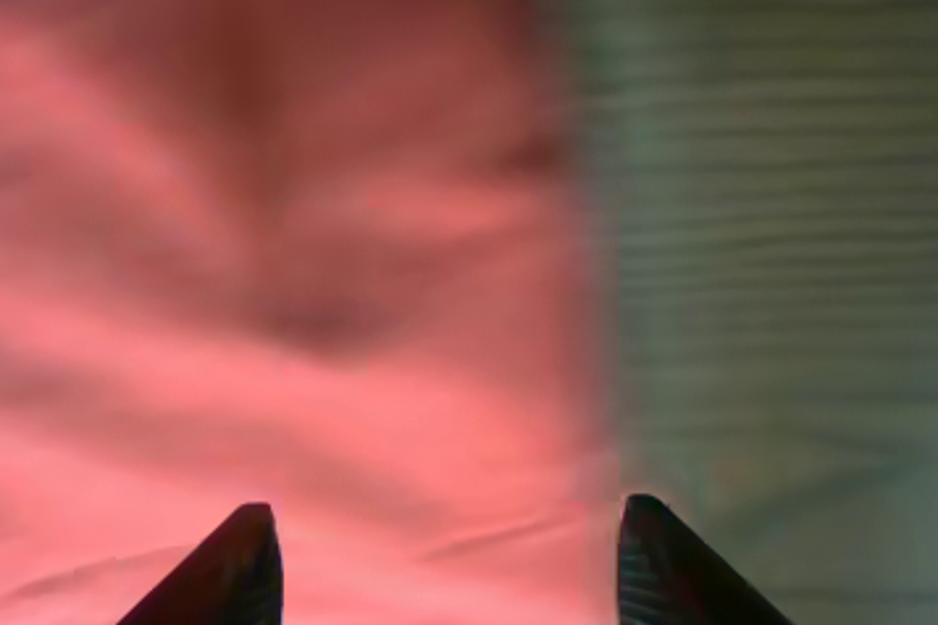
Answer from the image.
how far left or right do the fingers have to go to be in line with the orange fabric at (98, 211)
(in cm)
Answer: left: 5.8 centimeters
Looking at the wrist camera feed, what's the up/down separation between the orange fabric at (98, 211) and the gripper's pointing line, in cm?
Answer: up: 1.9 centimeters
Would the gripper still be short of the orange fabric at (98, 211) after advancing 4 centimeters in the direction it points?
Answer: yes
